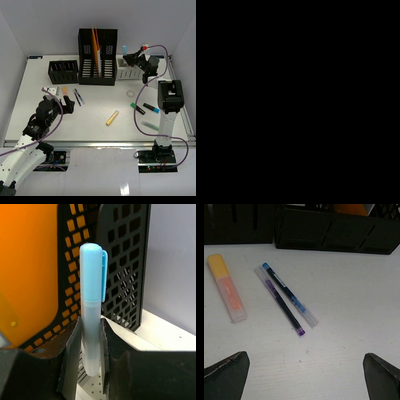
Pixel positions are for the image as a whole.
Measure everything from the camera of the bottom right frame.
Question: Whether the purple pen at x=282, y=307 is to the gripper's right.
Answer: no

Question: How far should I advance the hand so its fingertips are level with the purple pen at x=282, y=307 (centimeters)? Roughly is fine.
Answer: about 17cm

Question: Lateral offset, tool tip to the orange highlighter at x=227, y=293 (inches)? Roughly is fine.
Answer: 5in left

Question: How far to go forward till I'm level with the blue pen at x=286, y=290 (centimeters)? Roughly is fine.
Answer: about 20cm

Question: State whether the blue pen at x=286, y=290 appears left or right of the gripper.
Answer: left

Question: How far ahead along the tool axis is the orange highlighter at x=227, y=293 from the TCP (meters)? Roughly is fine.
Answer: about 0.17m

